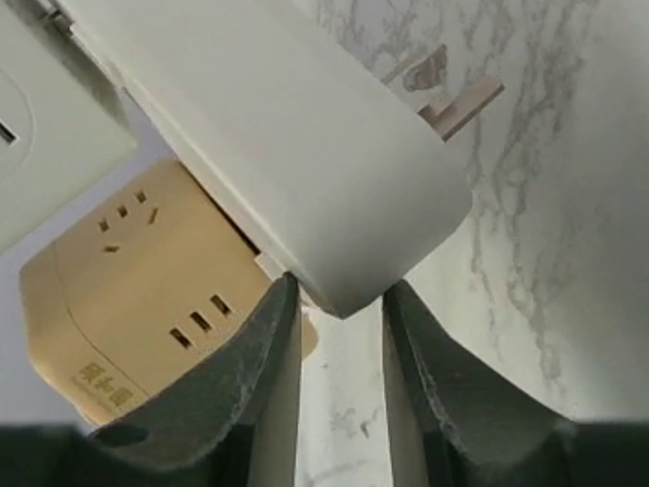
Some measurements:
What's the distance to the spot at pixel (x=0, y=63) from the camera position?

Roughly 5.4 inches

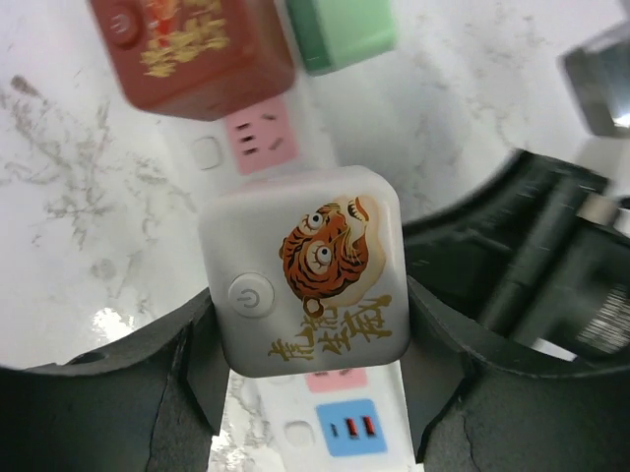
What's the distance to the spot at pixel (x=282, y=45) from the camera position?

Roughly 6.4 inches

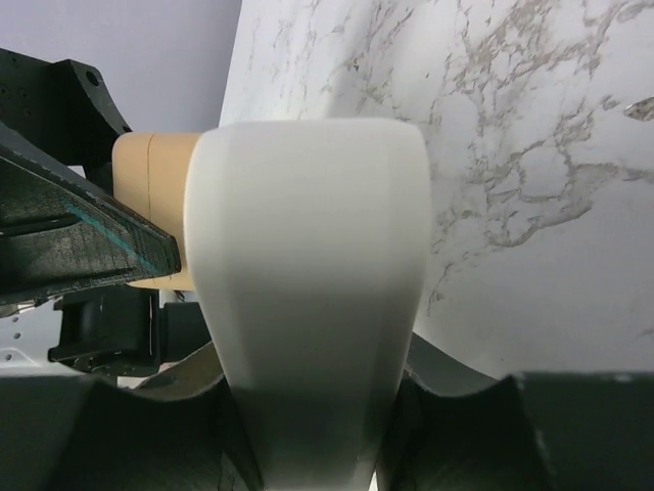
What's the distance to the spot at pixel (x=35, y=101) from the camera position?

Roughly 7.2 inches

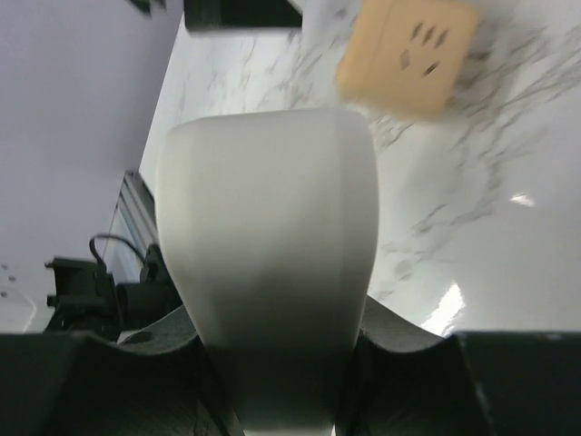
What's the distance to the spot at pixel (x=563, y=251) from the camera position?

Roughly 6.7 inches

